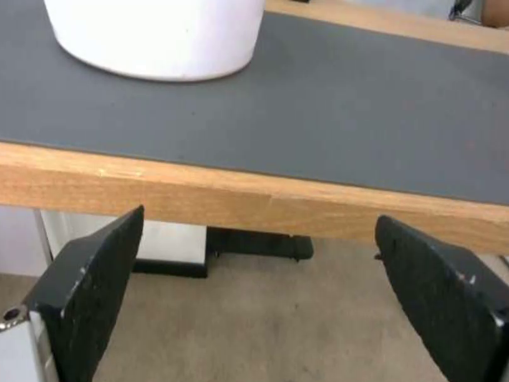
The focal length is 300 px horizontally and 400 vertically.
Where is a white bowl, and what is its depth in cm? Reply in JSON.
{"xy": [153, 39], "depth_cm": 21.3}
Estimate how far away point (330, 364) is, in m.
0.98
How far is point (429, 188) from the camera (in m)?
0.19
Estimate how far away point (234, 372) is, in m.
0.92
